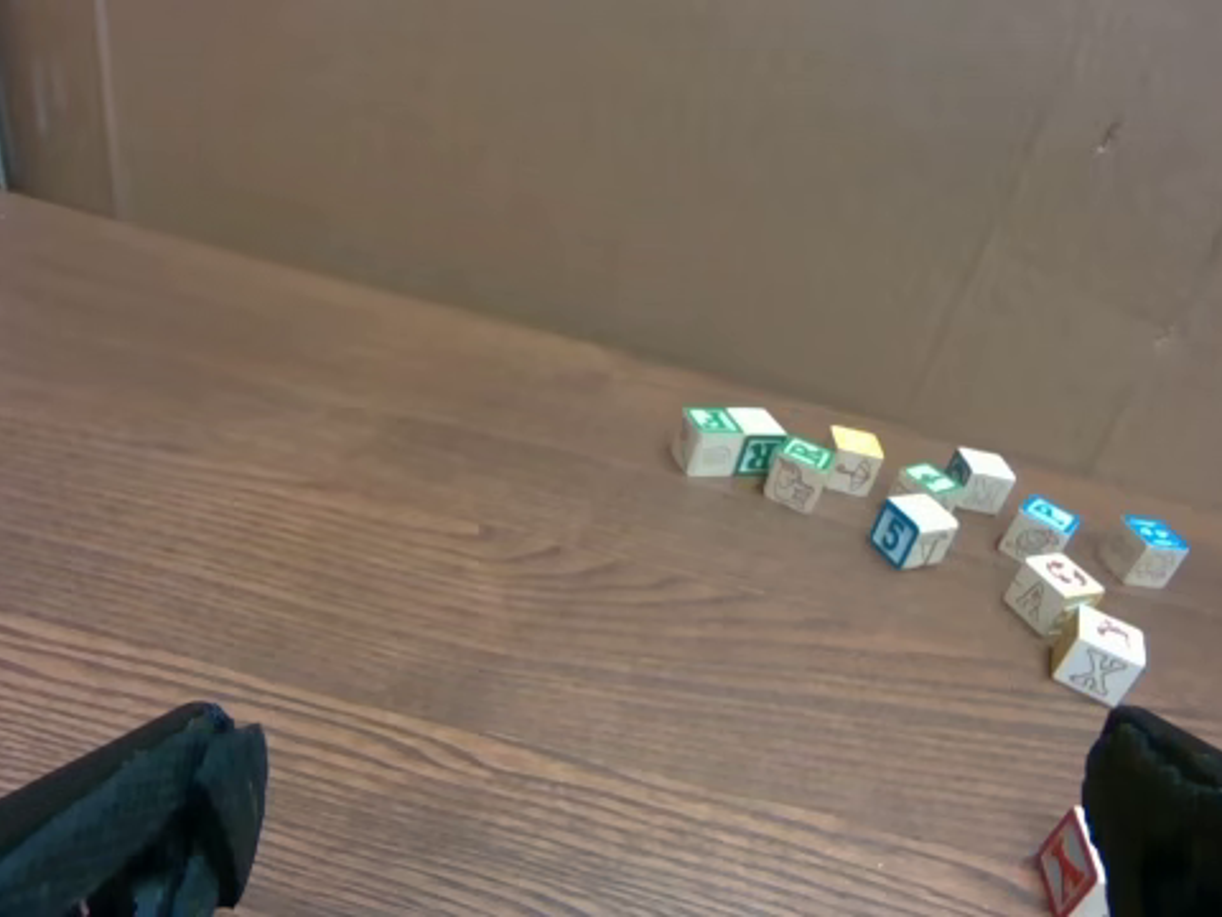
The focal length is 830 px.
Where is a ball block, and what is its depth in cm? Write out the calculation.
Position in the image: (1141, 551)
Opposite edges: (1121, 580), (1166, 525)
Size in pixels = √((1166 − 1121)² + (580 − 525)²) = 71 px
True size ≈ 4.3 cm
Depth = focal length × true size ÷ size in pixels = 830 × 4.3 ÷ 71 = 50.3 cm
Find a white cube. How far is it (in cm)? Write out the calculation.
Position in the image: (1095, 658)
Opposite edges: (1082, 690), (1116, 622)
Size in pixels = √((1116 − 1082)² + (690 − 622)²) = 76 px
True size ≈ 3.7 cm
Depth = focal length × true size ÷ size in pixels = 830 × 3.7 ÷ 76 = 40.4 cm
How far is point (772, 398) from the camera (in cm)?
62.1
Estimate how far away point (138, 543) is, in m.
0.340
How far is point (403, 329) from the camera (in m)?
0.572
